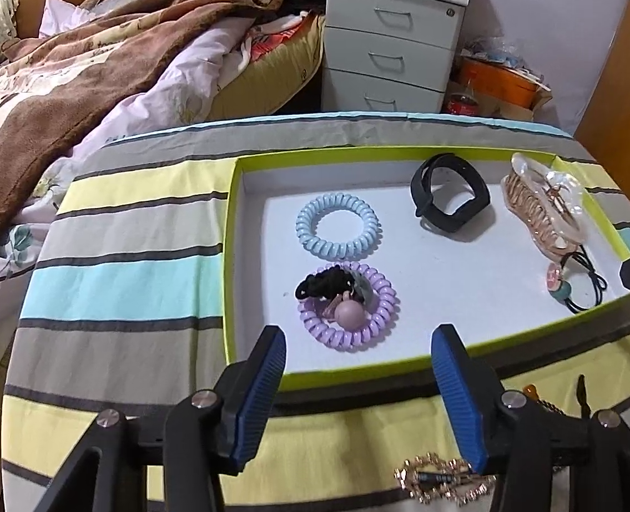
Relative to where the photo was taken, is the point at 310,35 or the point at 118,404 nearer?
the point at 118,404

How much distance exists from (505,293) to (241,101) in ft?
2.311

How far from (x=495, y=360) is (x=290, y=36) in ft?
3.066

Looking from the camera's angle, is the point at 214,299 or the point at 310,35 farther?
the point at 310,35

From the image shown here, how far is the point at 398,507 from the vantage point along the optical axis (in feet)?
0.410

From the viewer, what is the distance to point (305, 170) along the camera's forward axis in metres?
0.238

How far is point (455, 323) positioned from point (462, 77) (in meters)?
1.098

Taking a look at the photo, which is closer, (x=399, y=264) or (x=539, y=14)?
(x=399, y=264)

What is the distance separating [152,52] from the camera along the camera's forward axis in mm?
604

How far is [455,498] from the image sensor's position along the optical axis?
123mm

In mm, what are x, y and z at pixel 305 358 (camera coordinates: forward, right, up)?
(171, -6, -53)

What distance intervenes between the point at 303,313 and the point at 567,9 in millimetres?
1453

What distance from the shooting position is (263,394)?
9.4 cm

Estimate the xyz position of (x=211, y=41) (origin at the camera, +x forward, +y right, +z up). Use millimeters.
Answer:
(593, -232, 442)

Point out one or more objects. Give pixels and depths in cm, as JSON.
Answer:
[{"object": "gold sparkly brooch", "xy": [444, 477], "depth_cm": 12.9}, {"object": "green-edged white tray", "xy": [232, 252], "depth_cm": 18.7}]

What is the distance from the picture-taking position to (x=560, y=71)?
955mm

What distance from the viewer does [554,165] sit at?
247mm

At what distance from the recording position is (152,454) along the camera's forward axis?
0.069m
